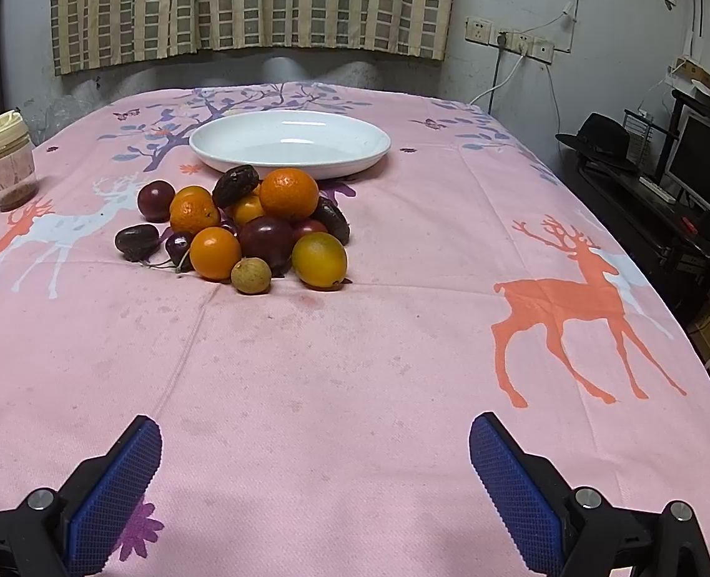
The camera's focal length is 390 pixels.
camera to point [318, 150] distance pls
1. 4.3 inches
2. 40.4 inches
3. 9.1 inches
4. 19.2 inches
4.
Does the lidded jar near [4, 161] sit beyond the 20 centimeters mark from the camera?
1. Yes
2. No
1.
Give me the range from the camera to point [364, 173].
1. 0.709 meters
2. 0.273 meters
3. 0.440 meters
3.
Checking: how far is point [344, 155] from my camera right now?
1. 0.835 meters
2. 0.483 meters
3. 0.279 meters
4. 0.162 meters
2.
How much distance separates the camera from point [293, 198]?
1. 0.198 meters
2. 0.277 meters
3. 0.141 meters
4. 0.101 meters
2.
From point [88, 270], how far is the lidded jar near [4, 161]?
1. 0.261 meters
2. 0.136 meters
1.
